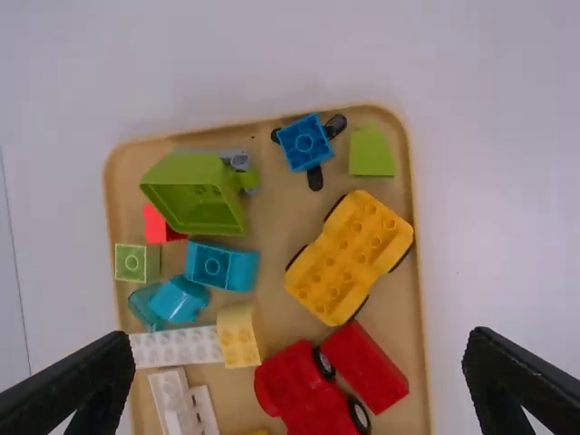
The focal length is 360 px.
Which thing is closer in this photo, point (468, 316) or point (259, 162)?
point (468, 316)

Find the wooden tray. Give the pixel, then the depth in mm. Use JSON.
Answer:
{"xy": [419, 317], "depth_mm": 268}

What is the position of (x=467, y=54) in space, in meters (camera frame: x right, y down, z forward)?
(0.122, -0.119, 0.252)

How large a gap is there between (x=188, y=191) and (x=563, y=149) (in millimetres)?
269

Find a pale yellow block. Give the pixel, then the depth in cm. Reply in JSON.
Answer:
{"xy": [241, 336], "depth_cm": 28.2}

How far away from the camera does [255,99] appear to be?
0.29m

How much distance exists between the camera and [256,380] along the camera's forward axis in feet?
0.92

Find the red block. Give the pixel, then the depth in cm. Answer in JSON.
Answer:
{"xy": [366, 367], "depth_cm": 26.0}

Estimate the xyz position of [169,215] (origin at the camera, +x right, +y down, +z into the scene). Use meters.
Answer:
(-0.102, -0.005, 0.278)

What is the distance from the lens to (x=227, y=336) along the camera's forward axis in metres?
0.28

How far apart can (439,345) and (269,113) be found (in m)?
0.23

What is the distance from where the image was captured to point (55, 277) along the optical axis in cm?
36.3

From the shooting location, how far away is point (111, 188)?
1.082 ft

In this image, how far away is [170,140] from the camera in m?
0.32

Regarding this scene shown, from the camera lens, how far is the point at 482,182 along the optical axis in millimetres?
254

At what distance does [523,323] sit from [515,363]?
21.8cm

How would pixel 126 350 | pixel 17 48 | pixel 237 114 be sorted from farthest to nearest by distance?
pixel 17 48 > pixel 237 114 > pixel 126 350

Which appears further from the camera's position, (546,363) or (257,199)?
(257,199)

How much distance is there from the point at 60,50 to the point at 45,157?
0.350ft

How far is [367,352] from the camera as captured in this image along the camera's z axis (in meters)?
0.26
